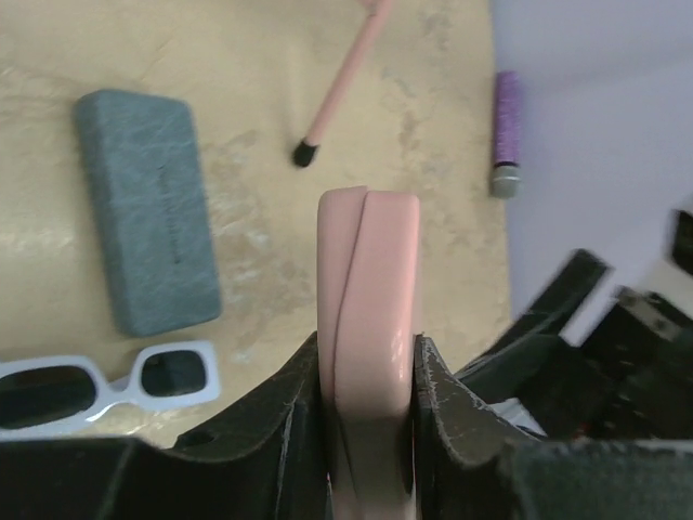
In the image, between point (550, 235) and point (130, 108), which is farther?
point (550, 235)

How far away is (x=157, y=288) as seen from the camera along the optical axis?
0.323 m

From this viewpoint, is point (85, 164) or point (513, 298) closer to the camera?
point (85, 164)

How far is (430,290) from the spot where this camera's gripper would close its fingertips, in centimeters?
48.9

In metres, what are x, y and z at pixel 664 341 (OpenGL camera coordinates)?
(0.157, -0.041, -0.213)

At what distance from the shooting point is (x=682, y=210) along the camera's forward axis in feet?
0.664

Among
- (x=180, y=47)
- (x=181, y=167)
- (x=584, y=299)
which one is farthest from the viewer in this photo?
(x=180, y=47)

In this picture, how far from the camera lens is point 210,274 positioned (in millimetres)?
352

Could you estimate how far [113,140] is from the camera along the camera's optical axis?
0.309 metres

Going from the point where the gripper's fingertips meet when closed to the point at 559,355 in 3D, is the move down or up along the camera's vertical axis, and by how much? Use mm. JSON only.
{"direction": "down", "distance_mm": 30}

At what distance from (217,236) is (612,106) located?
2.183 ft

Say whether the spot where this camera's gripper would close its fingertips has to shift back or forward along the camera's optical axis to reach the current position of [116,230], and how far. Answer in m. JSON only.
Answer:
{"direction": "forward", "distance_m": 0.160}

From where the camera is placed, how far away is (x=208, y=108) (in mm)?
399

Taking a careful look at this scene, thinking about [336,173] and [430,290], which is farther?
[430,290]

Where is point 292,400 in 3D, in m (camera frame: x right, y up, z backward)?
(-0.010, -0.027, -0.090)

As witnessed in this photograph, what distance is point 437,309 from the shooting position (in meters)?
0.634

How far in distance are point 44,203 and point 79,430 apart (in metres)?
0.144

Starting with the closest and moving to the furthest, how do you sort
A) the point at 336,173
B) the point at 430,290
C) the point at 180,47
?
the point at 180,47
the point at 336,173
the point at 430,290

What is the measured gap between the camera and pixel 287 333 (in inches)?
17.46

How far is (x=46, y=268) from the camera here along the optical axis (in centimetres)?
31.0

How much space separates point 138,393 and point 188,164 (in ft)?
0.521

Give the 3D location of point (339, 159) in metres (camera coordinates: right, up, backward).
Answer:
(-0.006, 0.109, -0.511)

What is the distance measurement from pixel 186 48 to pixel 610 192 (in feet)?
2.131

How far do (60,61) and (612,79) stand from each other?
74.8 centimetres

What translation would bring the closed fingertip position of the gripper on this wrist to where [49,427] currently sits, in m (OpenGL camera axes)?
(-0.175, -0.069, -0.131)

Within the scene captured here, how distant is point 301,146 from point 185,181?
137 millimetres

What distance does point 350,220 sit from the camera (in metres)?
0.115
